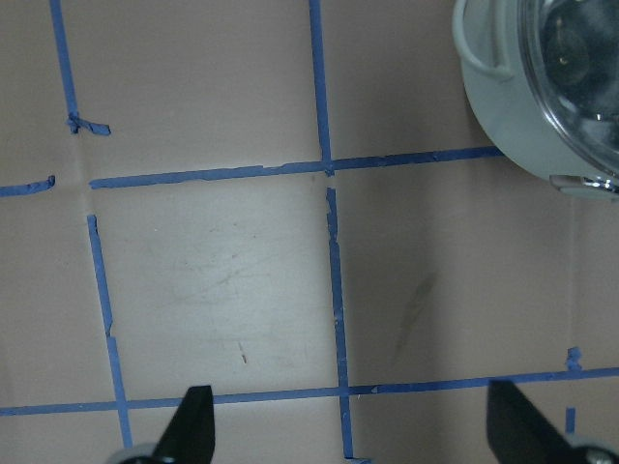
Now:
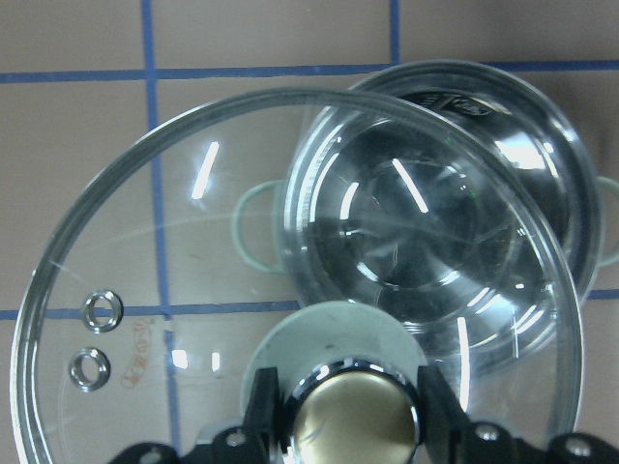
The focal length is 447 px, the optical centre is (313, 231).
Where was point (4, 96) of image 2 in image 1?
out of view
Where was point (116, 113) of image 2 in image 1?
out of view
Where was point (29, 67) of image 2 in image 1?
out of view
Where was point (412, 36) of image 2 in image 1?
out of view
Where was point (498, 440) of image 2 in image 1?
on the gripper
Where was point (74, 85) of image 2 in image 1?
out of view
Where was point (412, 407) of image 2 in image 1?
moved
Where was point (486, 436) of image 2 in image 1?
on the gripper
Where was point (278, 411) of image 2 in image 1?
on the gripper
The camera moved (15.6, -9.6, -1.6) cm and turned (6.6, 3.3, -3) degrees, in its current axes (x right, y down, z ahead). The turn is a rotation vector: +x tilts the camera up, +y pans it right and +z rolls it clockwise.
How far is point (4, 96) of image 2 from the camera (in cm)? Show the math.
Same point in image 1: out of view, so can't triangulate
Depth ≈ 43.6 cm
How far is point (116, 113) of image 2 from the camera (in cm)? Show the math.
Same point in image 1: out of view, so can't triangulate
Depth ≈ 44.1 cm
